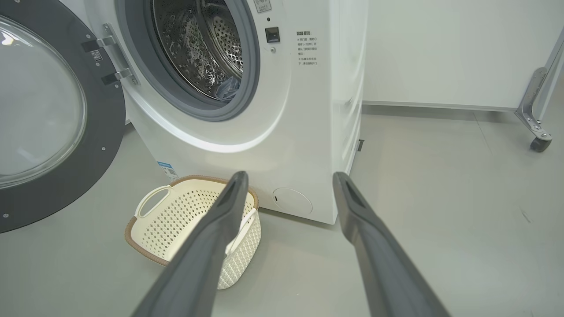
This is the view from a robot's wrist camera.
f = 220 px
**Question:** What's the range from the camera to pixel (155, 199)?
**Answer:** Approx. 62.1 cm.

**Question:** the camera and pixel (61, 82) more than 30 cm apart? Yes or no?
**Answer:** Yes.

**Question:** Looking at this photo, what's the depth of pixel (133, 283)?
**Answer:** Approx. 57.8 cm.

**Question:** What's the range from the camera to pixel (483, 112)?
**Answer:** Approx. 97.1 cm.

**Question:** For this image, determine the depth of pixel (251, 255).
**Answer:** Approx. 56.5 cm.

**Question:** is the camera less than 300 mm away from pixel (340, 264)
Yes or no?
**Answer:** No.

